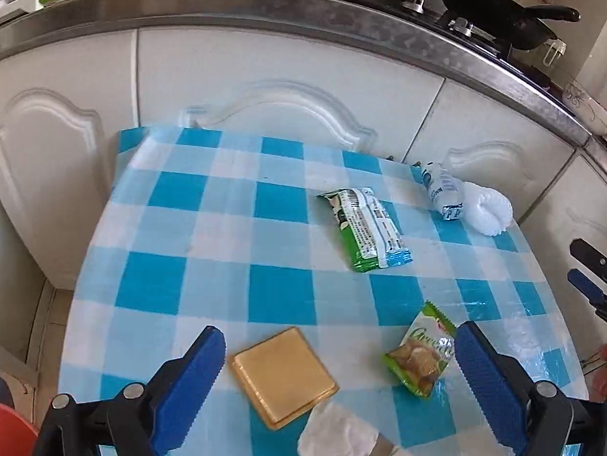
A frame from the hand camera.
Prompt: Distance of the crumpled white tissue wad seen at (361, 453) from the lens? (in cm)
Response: 15.5 cm

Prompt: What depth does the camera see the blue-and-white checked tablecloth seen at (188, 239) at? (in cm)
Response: 24.6 cm

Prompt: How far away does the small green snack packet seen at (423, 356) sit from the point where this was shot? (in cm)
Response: 22.5 cm

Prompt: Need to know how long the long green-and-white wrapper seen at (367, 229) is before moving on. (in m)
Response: 0.097 m

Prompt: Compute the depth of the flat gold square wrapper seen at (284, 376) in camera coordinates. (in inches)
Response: 7.6 in

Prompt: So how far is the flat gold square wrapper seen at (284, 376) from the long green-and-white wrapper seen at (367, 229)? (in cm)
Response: 17.3 cm

